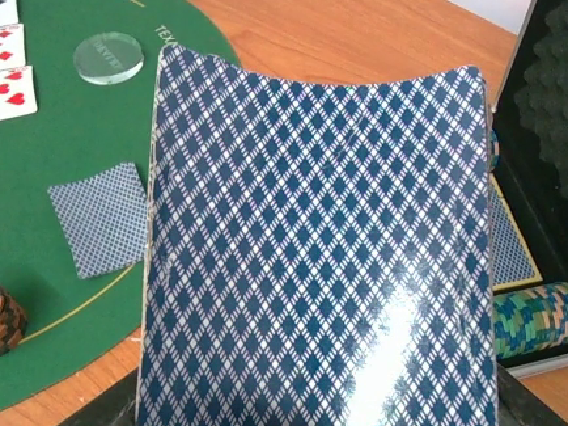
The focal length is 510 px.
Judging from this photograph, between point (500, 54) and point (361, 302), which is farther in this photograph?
point (500, 54)

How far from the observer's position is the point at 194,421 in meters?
0.072

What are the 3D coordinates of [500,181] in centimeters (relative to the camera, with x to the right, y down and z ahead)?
(16.6, -2.4, 37.9)

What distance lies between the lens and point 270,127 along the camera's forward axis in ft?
0.279

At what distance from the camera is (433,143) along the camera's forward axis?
0.276 ft

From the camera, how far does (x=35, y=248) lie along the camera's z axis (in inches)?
14.96

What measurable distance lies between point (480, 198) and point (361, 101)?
26 millimetres

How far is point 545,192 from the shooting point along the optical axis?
1.182 ft

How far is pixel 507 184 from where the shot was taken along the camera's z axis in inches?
14.80

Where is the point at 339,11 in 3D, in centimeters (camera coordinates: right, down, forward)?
(5.9, -21.3, 53.2)

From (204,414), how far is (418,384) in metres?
0.031

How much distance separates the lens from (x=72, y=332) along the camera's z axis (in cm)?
34.7

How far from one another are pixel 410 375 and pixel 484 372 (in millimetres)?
11

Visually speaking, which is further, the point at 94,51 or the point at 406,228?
the point at 94,51

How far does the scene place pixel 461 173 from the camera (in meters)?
0.082

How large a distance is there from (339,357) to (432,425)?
16 millimetres

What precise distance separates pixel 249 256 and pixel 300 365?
0.70 inches

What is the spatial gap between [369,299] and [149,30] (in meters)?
0.492

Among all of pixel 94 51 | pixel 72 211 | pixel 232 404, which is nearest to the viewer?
pixel 232 404

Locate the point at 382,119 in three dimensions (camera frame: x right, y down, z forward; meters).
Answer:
(0.017, -0.016, 0.086)

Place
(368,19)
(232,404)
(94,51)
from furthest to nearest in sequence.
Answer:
(368,19) → (94,51) → (232,404)

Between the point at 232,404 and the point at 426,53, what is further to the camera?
the point at 426,53

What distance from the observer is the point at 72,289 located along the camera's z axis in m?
0.364
